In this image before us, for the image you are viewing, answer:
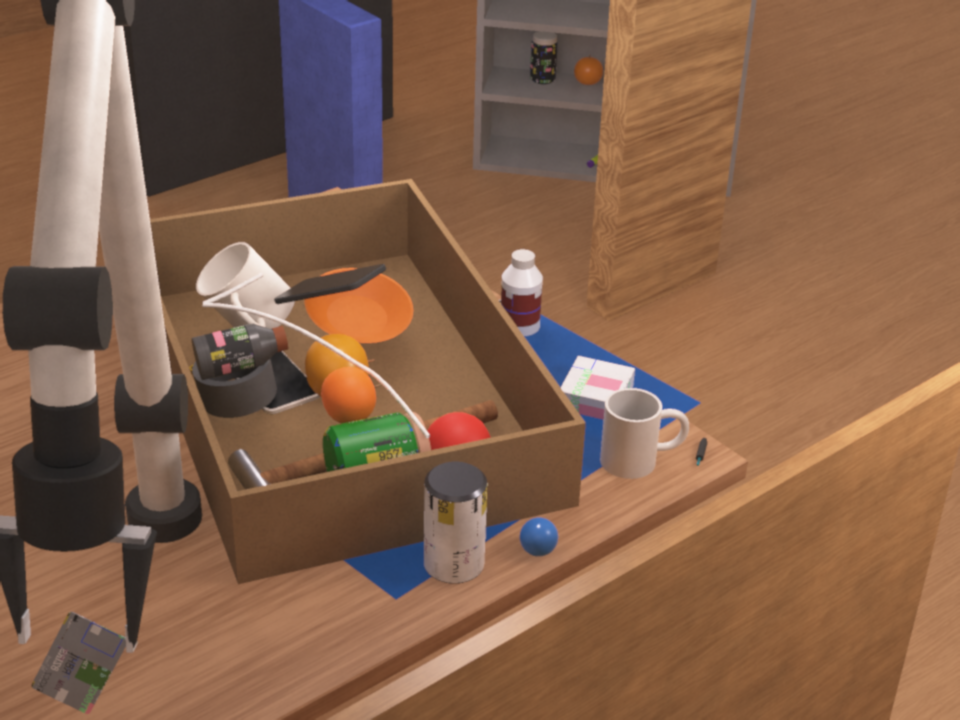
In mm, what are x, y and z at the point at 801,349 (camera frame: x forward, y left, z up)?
(3179, -654, 21)

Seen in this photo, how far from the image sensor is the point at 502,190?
3.700 meters

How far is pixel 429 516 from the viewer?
164.6 cm

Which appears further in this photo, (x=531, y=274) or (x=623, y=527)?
(x=531, y=274)

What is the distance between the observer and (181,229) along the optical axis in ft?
6.866

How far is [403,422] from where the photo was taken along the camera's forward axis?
177.2cm

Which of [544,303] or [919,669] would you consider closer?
[919,669]

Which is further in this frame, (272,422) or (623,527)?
(272,422)

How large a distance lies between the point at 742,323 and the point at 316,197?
1361 mm

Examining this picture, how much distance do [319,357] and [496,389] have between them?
233 millimetres

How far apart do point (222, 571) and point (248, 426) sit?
0.256m

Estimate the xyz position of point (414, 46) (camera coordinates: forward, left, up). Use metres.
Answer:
(4.380, 0.184, 0.879)

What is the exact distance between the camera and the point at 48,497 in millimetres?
1186

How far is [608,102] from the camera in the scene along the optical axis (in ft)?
9.850

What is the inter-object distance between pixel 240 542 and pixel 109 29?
23.03 inches

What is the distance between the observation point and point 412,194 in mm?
2169

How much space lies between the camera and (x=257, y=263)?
1.996 metres
